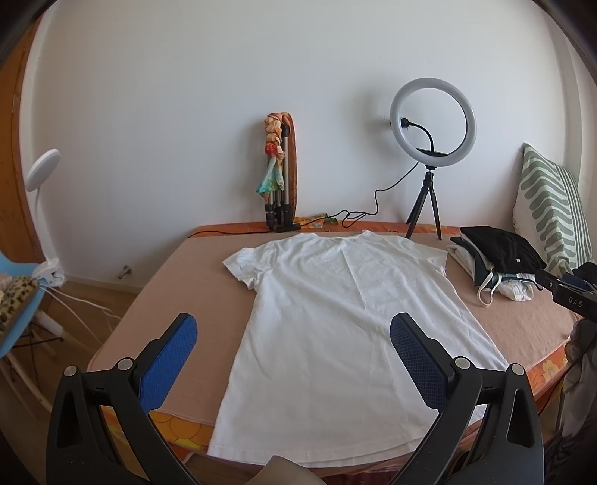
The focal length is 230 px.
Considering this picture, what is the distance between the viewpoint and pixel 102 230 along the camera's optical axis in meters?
0.755

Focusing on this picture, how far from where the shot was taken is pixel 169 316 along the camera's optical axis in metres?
0.367

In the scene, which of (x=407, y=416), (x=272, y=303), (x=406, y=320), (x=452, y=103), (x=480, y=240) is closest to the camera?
(x=406, y=320)

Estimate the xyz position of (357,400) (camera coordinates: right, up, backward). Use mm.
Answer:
(77, -186, -230)

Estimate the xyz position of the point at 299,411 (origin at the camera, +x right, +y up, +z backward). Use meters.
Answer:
(0.005, -0.193, -0.223)

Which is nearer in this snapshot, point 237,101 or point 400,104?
point 400,104

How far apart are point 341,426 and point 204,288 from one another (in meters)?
0.361

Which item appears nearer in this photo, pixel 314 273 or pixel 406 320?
pixel 406 320

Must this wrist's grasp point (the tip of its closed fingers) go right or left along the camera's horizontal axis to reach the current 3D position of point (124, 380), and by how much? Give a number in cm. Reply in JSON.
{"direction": "left", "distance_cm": 5.7}

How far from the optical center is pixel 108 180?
648 millimetres

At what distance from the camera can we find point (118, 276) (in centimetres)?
87.3

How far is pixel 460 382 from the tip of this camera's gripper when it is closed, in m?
0.097

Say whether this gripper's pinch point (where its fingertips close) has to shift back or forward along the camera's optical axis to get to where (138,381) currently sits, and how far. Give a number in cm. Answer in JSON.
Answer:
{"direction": "back", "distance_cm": 7.6}

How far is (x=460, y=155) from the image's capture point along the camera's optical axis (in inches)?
18.47

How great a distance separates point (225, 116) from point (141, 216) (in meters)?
0.488

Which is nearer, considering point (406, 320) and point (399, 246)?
point (406, 320)

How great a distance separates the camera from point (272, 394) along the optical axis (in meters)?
0.243

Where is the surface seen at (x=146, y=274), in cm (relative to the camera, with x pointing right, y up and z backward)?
(-65.6, -11.6, -85.9)

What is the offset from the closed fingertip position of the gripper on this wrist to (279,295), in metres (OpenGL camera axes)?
(-0.028, -0.050, -0.279)

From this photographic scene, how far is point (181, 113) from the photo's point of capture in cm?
55.6

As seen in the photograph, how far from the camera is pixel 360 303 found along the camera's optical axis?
384 mm

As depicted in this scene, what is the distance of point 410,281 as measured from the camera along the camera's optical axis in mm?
430

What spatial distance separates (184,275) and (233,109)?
0.477 m

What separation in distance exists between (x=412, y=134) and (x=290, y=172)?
1.306ft

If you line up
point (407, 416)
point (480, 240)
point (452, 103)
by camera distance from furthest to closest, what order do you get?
point (452, 103) > point (480, 240) > point (407, 416)

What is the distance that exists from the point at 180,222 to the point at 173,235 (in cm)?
6.6

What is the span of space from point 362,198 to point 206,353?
0.609 metres
